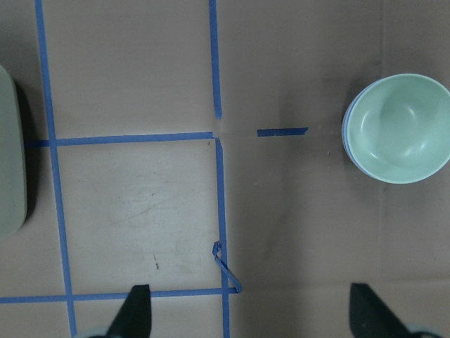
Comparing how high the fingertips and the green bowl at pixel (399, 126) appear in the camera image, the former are lower.
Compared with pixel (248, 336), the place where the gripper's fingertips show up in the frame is higher.
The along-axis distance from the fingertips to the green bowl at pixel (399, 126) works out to 31.2 cm.
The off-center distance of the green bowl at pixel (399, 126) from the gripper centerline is 23.3 cm right.
